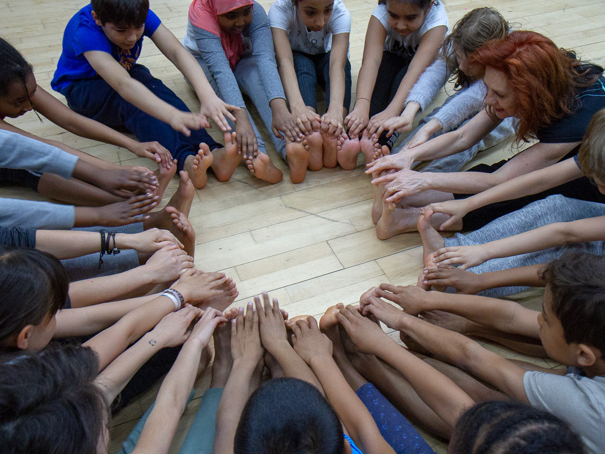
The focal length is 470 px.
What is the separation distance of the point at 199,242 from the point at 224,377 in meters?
0.54

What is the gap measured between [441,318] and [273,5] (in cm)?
142

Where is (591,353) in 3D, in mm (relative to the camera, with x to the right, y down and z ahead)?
(552, 242, 888)

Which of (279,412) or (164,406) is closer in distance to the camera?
(279,412)

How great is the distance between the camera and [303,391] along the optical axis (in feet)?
2.59

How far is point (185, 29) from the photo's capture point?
2549mm

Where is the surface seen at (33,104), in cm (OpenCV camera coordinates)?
(-96, -44, 169)

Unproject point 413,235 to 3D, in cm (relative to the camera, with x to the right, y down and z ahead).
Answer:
(38, 3, 163)

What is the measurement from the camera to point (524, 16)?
8.75 feet

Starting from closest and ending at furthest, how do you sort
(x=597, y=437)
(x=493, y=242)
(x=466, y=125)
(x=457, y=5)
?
(x=597, y=437) → (x=493, y=242) → (x=466, y=125) → (x=457, y=5)

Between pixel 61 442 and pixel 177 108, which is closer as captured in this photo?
pixel 61 442

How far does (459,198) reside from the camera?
5.32 feet

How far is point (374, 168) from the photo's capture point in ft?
5.14

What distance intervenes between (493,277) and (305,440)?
83 centimetres

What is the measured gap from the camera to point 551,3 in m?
2.78

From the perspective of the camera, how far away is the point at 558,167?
136 cm

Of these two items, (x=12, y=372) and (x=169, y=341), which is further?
(x=169, y=341)

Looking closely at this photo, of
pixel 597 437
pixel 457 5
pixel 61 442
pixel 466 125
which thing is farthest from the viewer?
pixel 457 5

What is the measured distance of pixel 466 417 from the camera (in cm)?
79

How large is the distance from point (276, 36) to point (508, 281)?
1.31m

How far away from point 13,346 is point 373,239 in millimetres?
1083

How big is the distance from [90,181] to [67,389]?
921mm

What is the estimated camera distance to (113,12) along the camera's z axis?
1522mm
